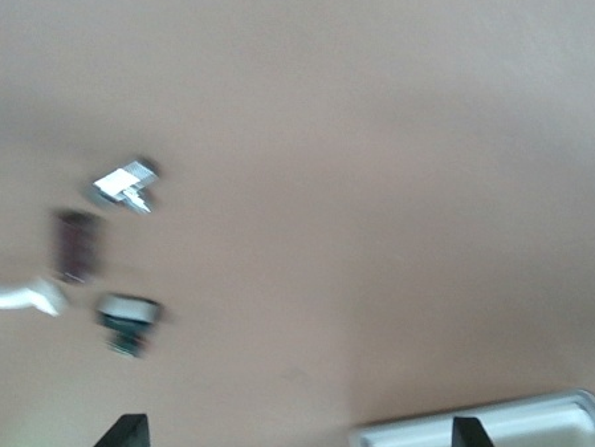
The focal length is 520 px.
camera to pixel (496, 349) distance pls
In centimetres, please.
55.5 cm

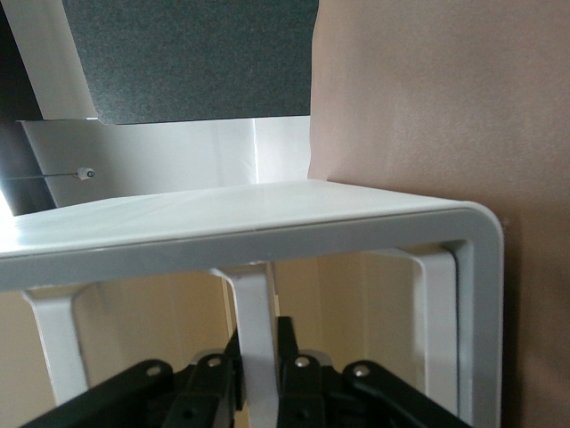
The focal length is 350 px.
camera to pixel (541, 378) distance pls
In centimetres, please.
11.6 cm

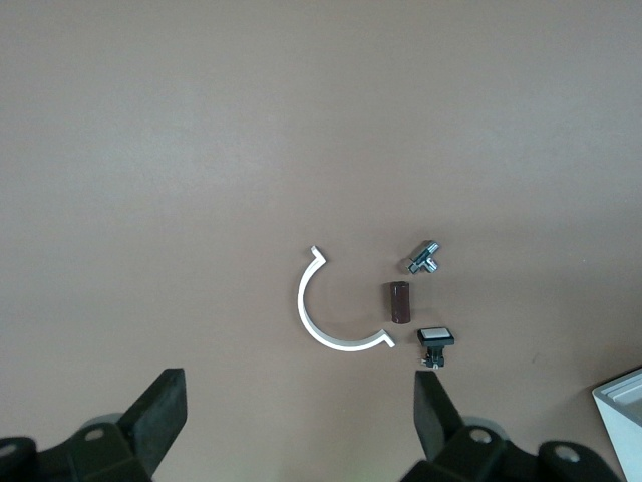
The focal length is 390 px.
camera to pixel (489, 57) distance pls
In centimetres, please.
56.9 cm

